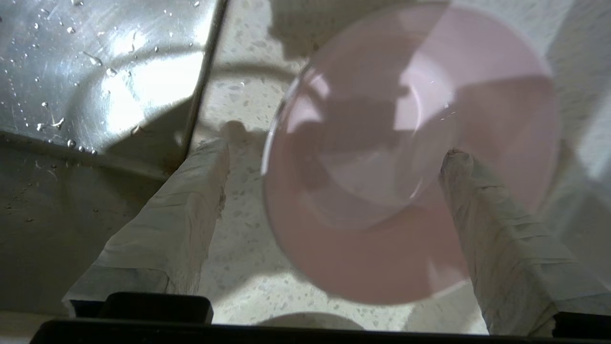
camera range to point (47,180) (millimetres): 319
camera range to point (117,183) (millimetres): 333
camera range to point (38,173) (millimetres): 317
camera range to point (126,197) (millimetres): 334
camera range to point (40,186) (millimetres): 318
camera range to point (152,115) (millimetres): 329
